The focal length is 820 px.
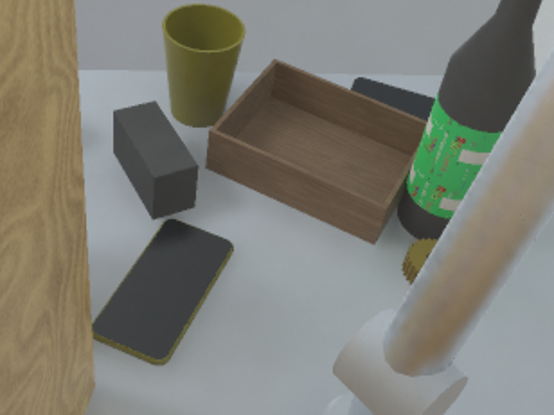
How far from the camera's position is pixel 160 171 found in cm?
75.5

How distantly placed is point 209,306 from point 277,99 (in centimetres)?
30.1

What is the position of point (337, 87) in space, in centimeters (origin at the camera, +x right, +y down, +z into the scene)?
(6.5, -13.0, 88.7)

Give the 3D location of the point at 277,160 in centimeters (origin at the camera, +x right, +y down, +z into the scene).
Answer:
(0.1, -4.5, 79.6)

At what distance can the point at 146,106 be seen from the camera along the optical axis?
2.669 ft

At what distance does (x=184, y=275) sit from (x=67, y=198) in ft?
0.94

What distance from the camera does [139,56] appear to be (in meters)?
1.34

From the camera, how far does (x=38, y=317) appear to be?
457 mm

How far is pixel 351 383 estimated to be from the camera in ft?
1.83

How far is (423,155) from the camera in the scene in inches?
30.22

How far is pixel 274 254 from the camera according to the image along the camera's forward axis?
2.564 ft

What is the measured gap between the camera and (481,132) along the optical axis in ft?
2.33

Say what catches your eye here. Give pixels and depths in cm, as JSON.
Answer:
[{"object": "cup", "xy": [200, 70], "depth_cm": 82.3}, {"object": "phone", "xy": [162, 291], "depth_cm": 72.3}, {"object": "bin", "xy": [321, 144], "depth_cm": 89.3}]
